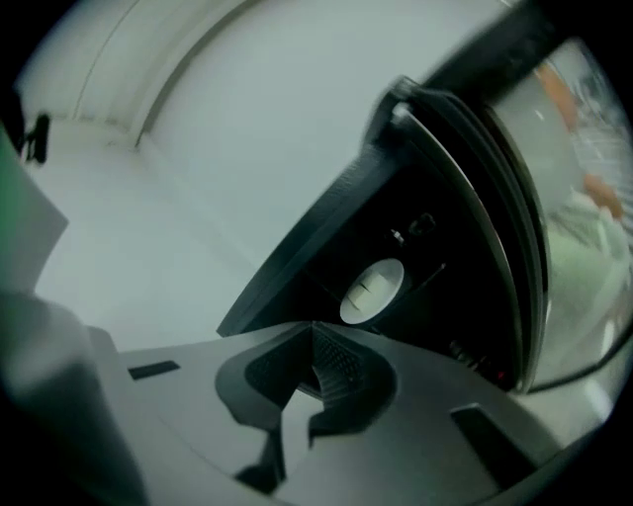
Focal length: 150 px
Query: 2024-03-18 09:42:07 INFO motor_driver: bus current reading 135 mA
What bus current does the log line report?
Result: The log line reports a bus current of 135 mA.
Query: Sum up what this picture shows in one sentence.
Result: A close-up from a gripper's camera shows its dark jaws in front of a black, open-looking object with a pale round item inside, against pale surroundings.
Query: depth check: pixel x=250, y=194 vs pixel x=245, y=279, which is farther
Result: Pixel x=245, y=279.
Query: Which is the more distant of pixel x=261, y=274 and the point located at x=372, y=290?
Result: The point located at x=372, y=290.
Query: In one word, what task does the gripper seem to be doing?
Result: Reaching
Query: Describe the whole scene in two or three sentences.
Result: A wide-angle view looks past a grey gripper with dark jaws towards a black, curved object that holds a pale round item with lighter rectangular marks on it. Pale, plain surfaces fill the upper left. At the right edge there is a blurry area where part of a person seems to be visible.
